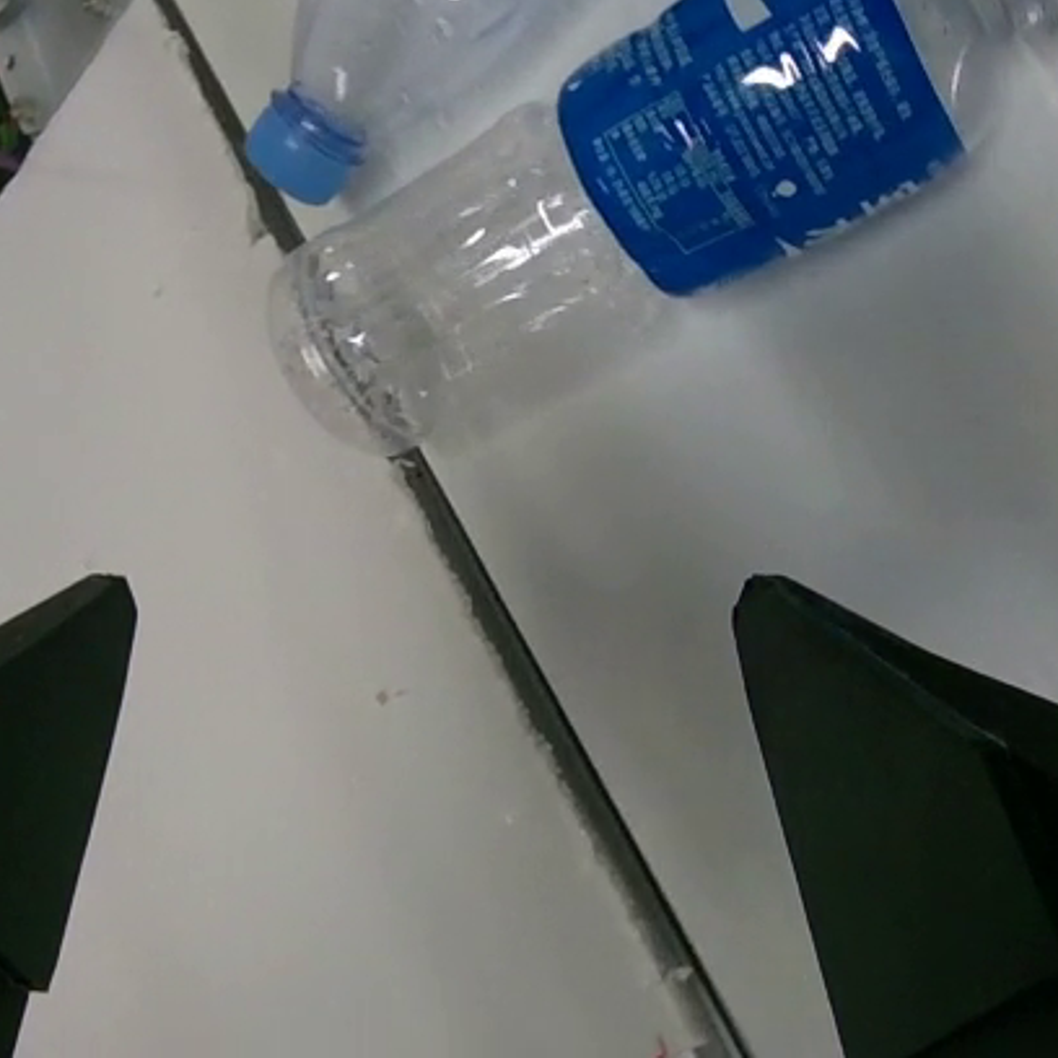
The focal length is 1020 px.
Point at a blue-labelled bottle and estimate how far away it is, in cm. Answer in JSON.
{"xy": [823, 79], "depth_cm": 19.3}
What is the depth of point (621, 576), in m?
0.279
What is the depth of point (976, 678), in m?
0.100
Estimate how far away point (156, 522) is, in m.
0.386
